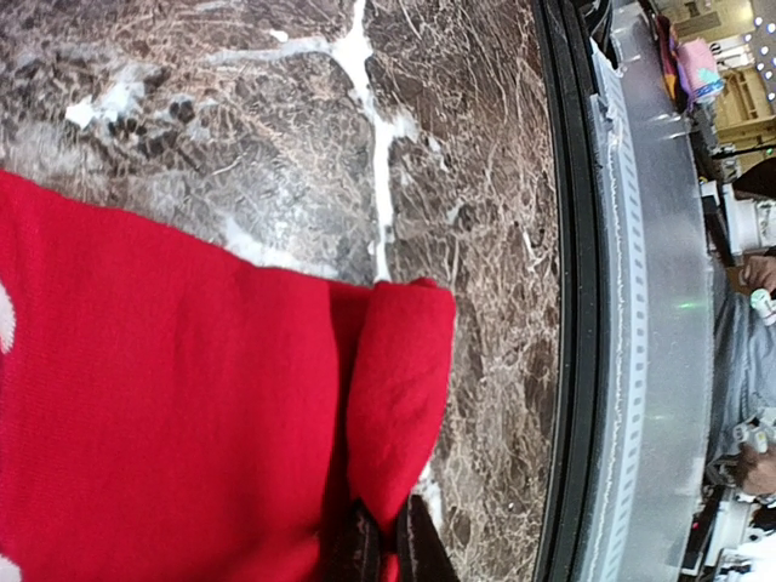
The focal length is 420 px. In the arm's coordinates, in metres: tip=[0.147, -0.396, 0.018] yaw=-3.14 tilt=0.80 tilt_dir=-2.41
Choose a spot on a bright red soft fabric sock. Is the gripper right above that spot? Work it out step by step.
Bright red soft fabric sock: pixel (203, 405)
Where the gripper would land: (361, 496)
Gap right in the image ≈ -0.041 m
Gap up in the image ≈ 0.030 m
Image right, in the arm's axes = (cos(yaw), sin(yaw)) = (cos(-3.14), sin(-3.14)) = (-1.000, -0.002)
Image up, in the arm's axes = (-sin(yaw), cos(yaw)) = (0.002, -1.000)
Move = gap right × image right + gap up × image up = -0.041 × (-1.000, -0.002) + 0.030 × (0.002, -1.000) = (0.041, -0.030) m
Goal = tip + move = (0.147, -0.396) + (0.041, -0.030) = (0.188, -0.426) m
Length of the move = √(0.041² + (-0.030)²) = 0.051 m
Lined up (within 0.02 m)? 0.051 ≥ 0.02, so no
